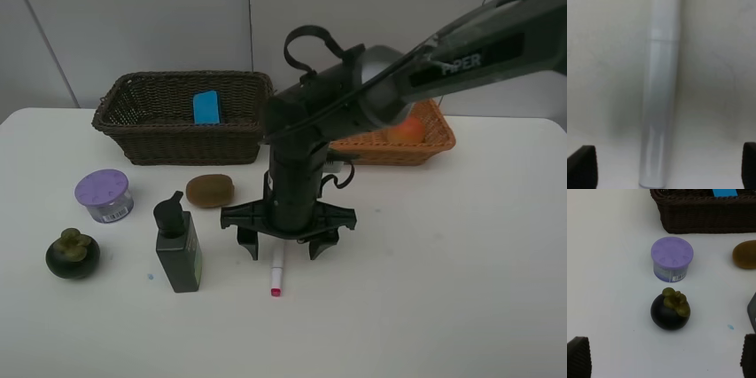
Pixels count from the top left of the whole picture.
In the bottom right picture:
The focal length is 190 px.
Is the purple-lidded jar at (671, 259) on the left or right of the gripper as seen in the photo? right
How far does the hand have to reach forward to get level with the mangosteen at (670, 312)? approx. 8.0 in
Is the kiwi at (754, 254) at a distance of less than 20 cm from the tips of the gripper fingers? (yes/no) no
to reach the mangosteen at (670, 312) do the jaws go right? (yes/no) yes
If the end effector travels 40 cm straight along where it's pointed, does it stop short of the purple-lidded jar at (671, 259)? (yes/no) no
